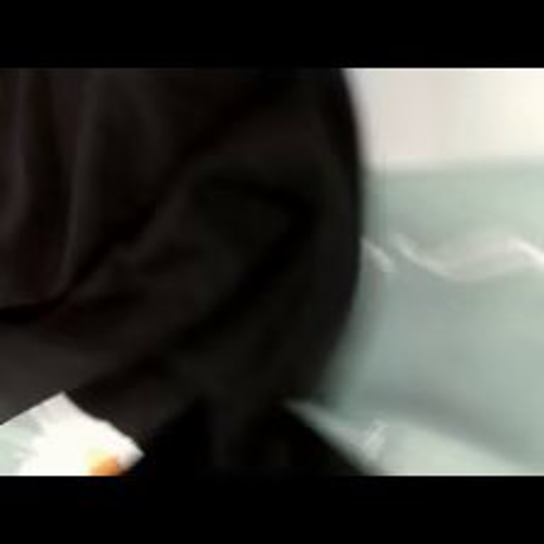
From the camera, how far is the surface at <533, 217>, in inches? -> It's about 4.0 in away.
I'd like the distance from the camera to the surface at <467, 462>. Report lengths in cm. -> Close to 13.5 cm.
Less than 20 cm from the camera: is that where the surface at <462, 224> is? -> Yes.
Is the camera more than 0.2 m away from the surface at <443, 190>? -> No.
